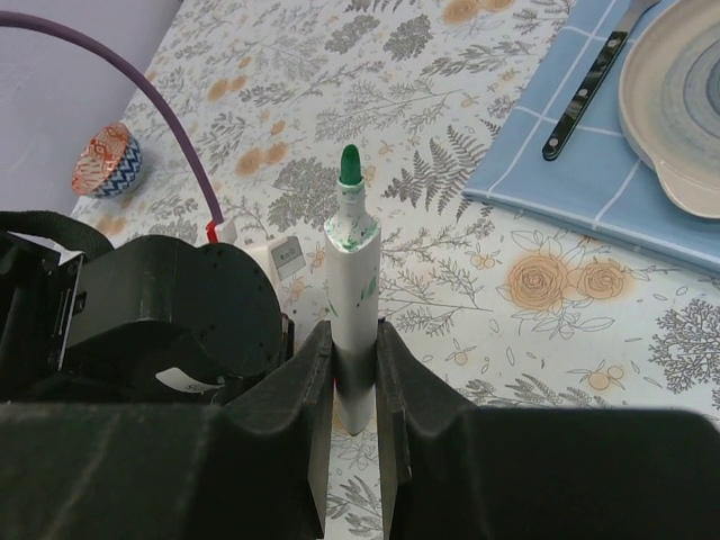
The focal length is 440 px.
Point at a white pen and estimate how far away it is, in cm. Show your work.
Pixel: (351, 282)
Endpoints: (327, 289), (378, 289)
Span in the image = 378 − 327 = 51 px
True span ≈ 1.2 cm
Depth = focal length × true span ÷ span in the image = 440 × 1.2 ÷ 51 = 10.4 cm
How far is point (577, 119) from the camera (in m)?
0.335
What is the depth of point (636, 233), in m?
0.277
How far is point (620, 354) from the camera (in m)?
0.273
